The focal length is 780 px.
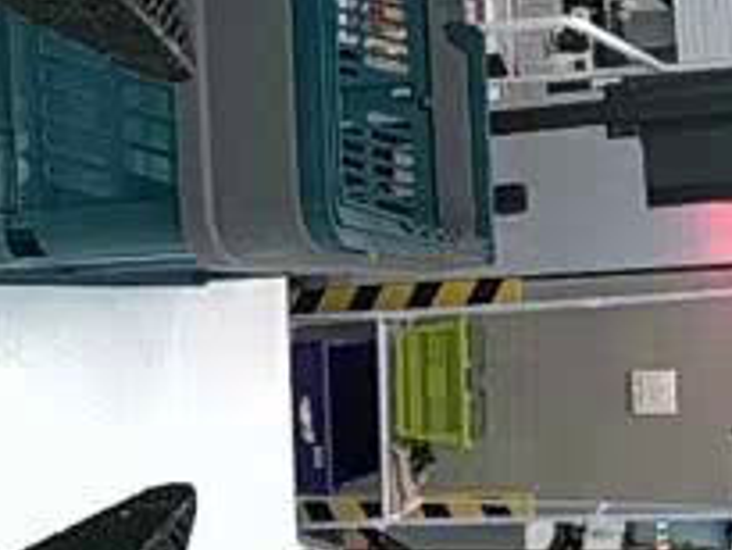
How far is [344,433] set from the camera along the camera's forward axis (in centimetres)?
205.3

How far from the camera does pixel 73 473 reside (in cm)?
54.7

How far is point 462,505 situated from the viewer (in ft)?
7.359

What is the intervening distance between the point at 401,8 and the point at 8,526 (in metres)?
0.429

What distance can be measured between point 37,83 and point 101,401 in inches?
11.54

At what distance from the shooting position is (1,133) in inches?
12.92

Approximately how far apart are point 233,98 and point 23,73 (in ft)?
0.315

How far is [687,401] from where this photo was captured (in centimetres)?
210.0

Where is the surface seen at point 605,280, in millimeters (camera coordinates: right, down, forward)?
(717, 16, 2239)

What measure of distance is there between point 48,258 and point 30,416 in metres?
0.217

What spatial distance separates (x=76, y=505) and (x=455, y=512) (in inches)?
72.34

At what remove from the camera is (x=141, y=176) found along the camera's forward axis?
0.320 metres

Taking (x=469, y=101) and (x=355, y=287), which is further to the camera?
(x=355, y=287)

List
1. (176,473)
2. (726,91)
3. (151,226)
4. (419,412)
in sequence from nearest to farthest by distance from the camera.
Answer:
1. (151,226)
2. (176,473)
3. (726,91)
4. (419,412)

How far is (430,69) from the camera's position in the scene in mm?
574

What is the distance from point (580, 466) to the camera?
219.6 cm

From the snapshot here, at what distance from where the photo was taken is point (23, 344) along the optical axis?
51.4 centimetres

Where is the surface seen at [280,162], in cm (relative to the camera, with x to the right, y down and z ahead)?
(-2.9, -4.0, 28.8)

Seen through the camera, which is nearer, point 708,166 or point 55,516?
point 55,516

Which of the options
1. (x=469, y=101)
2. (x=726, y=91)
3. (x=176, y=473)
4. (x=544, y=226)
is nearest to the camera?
(x=469, y=101)

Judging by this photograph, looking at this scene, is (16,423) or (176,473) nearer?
(16,423)

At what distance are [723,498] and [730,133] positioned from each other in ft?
3.690

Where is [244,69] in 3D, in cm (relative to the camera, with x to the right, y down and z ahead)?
(-4.2, -7.4, 29.2)
